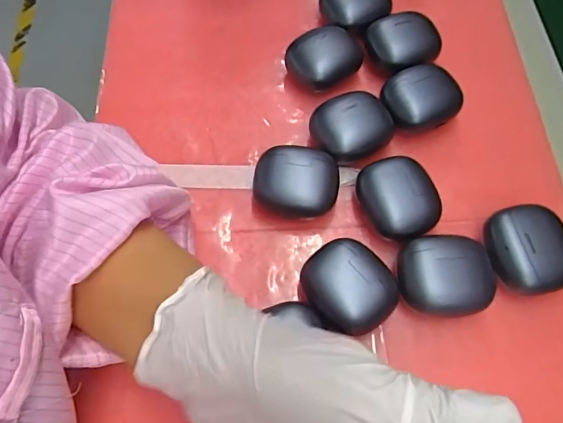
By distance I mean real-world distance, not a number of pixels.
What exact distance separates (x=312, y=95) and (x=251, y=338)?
0.227 m

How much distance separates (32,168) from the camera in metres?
0.240

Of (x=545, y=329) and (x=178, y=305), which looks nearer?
(x=178, y=305)

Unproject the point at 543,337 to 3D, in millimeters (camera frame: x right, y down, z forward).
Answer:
(163, 78, 280)

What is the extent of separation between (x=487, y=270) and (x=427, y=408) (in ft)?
0.450

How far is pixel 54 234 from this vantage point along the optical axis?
8.34 inches

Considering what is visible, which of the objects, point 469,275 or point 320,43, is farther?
point 320,43

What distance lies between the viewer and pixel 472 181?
32.2cm

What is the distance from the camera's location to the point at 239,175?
329 mm

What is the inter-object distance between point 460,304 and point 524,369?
5.8cm

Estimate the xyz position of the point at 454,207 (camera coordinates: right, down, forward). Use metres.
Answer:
(0.120, -0.003, 0.314)

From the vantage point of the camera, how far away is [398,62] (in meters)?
0.345

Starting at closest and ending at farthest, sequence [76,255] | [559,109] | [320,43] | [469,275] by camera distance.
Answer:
[76,255], [469,275], [320,43], [559,109]

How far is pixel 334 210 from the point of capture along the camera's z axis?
31.7 centimetres

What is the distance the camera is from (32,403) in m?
0.191

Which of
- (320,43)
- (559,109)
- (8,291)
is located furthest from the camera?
(559,109)

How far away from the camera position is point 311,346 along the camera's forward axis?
17.2 centimetres

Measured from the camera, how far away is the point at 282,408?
0.165m

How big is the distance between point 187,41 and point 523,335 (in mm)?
333

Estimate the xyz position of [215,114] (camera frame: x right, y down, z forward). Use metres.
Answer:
(-0.051, -0.076, 0.352)

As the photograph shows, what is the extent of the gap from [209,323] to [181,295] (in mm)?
17

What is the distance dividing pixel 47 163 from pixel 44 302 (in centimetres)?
7.6

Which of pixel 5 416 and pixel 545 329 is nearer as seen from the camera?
pixel 5 416
